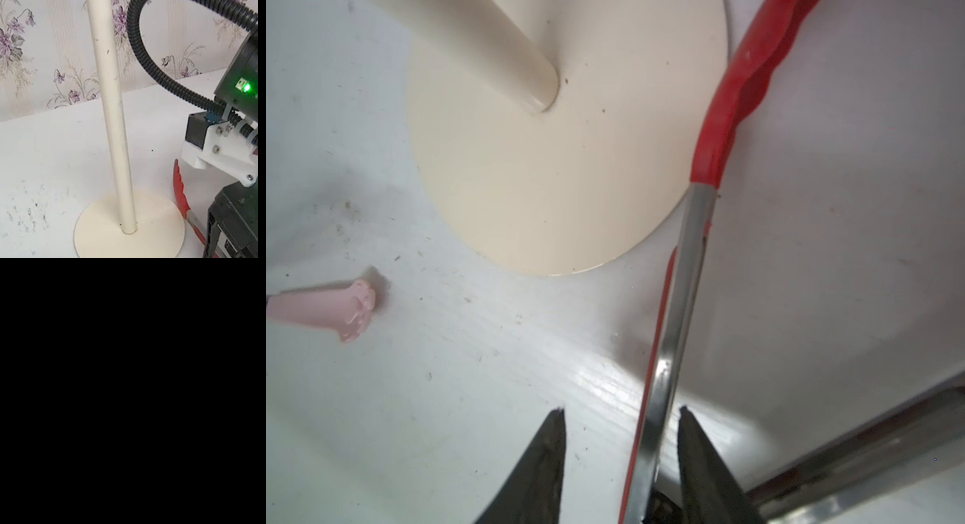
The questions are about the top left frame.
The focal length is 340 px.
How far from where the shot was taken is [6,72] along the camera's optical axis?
64.1 cm

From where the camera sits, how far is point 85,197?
47.3 centimetres

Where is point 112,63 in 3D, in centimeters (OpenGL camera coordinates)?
(-1.3, 4.8, -29.9)

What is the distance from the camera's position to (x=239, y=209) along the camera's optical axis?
256mm

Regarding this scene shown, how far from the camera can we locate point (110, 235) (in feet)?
1.35

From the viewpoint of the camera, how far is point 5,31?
61.1 centimetres

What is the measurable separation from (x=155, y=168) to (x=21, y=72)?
310mm

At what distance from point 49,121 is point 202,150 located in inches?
15.63

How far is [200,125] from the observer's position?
284 mm

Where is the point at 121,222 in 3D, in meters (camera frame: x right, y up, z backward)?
(-0.009, -0.108, -0.406)

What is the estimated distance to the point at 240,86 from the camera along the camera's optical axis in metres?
0.21

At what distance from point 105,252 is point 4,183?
0.20 metres

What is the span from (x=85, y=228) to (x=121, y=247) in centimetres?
5.6

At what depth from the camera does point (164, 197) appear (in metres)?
0.46

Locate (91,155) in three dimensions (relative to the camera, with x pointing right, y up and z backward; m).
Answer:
(-0.058, -0.042, -0.545)

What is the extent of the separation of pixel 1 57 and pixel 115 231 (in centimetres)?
37.1

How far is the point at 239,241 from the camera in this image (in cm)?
25.3
